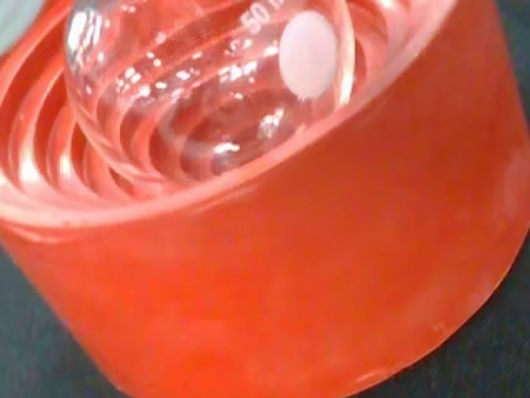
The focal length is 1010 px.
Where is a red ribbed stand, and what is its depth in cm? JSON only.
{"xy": [264, 288], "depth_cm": 14.8}
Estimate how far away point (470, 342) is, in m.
0.17
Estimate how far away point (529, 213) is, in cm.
17.3
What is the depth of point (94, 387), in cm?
19.5
